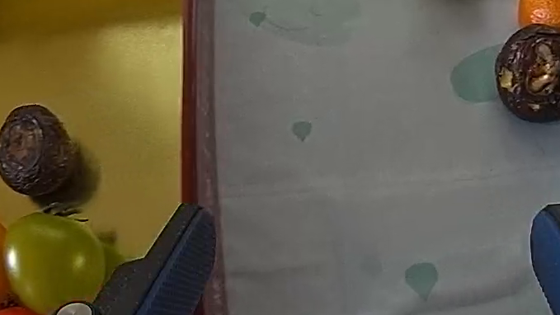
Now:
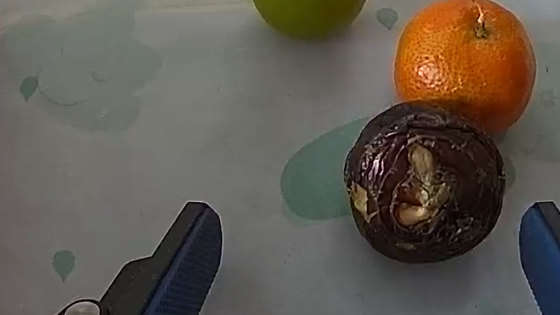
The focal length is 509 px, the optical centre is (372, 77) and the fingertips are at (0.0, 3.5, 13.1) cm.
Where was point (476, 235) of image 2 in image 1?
out of view
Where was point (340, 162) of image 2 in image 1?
[490, 63]
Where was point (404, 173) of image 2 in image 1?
[534, 60]
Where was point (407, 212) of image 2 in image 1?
[536, 81]
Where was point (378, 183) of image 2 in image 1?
[519, 65]
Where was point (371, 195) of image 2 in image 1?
[515, 74]
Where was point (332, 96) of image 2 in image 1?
[477, 31]
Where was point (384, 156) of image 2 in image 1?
[523, 49]
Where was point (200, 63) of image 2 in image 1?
[388, 7]
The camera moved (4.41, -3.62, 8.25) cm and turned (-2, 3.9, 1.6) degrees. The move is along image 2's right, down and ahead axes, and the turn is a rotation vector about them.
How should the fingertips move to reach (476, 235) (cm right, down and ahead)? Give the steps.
Match in image 1: out of view, so can't triangulate
Estimated depth ≈ 11.7 cm
Right of the camera ≈ 2.5 cm
Down from the camera ≈ 3.8 cm
From the fingertips = (right, down, depth) − fingertips = (2.5, 3.8, 11.7) − (0.0, 3.5, 13.1) = (2.5, 0.3, -1.4) cm
Would the fingertips close on that exact spot? maybe
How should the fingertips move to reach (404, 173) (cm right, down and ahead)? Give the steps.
Match in image 1: (534, 60)
Lens distortion: small
With the camera's turn undone = (534, 60) rotated by (2, -3.9, -1.6) degrees = (496, 39)
Disparity in y = 39 − 173 = -134 px
Pixels from centre = 39 − 77 = -38 px
Depth = (focal length × move down − pixels from centre × move ahead) ÷ disparity = (509 × (-3.62) − (-38) × 8.25) ÷ (-134) = (-1842.58 − (-313.5)) ÷ (-134) = -1529.08 ÷ (-134) = 11.4 cm
Right of the camera = (x − centre x) × depth ÷ focal length = (404 − 372) × 11.4 ÷ 509 = 0.7 cm
Down from the camera = (y − centre y) × depth ÷ focal length = (173 − 77) × 11.4 ÷ 509 = 2.2 cm
From the fingertips = (right, down, depth) − fingertips = (0.7, 2.2, 11.4) − (0.0, 3.5, 13.1) = (0.7, -1.3, -1.7) cm
Would the fingertips close on that exact spot? maybe
